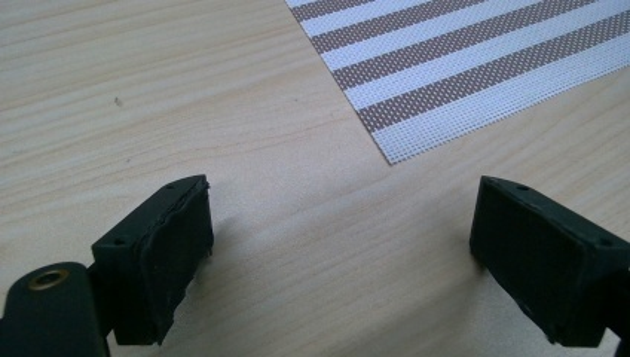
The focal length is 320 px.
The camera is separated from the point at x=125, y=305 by 6.2 cm.
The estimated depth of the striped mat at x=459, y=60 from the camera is 13.8 cm.
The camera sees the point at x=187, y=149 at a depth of 11.8 cm.
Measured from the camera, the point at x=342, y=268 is 9.9 cm away.
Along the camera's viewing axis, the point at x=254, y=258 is 10.0 cm out.
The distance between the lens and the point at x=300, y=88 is 13.1 cm.
